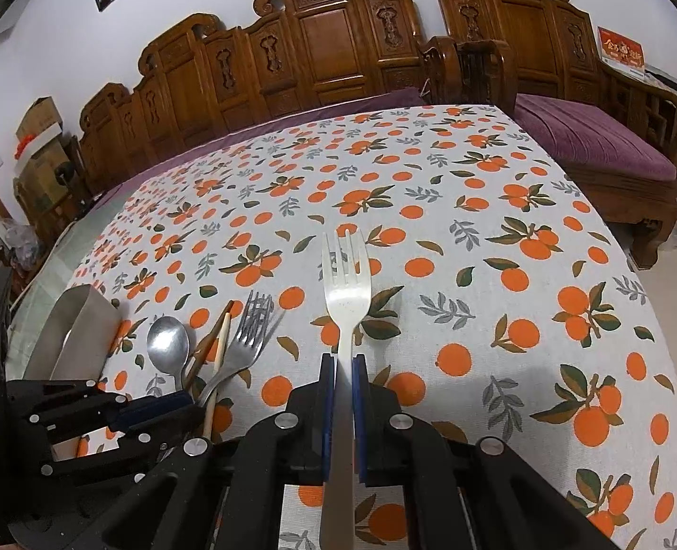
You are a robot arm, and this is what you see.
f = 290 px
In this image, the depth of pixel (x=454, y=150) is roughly 0.32 metres.
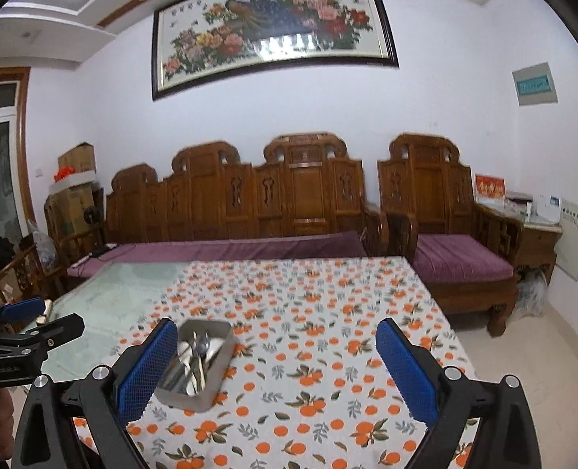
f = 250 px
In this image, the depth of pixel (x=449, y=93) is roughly 1.24 metres.
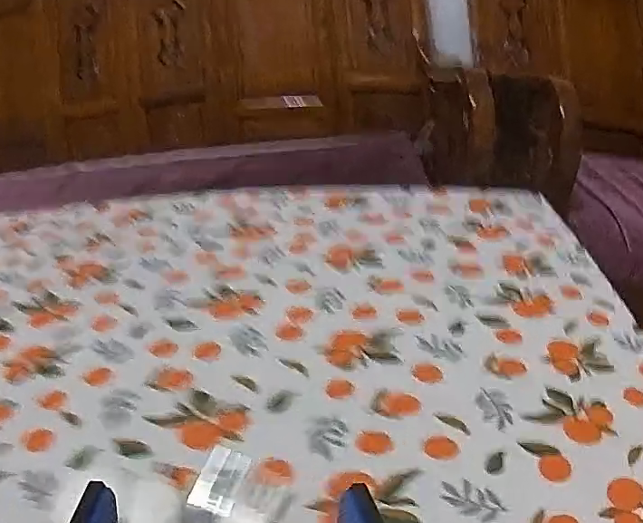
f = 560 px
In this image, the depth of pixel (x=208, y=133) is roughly 1.28 metres.
